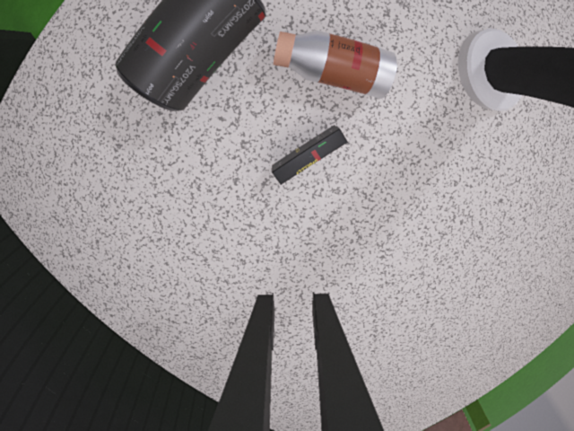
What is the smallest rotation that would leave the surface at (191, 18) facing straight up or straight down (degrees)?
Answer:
9 deg.
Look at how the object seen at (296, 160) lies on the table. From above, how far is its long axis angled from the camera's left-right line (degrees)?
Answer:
34 deg.
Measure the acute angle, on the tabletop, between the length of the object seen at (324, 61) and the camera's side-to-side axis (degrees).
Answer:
11 deg.
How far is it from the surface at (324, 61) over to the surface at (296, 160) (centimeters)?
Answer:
8.7 centimeters.
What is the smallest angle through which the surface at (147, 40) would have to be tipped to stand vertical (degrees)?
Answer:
72 deg.
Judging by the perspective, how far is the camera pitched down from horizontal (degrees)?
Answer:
66 deg.
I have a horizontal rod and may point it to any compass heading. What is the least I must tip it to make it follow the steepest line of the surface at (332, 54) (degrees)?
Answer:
4 deg.
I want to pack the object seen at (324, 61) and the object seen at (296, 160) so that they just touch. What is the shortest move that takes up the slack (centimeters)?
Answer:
3.4 centimeters.
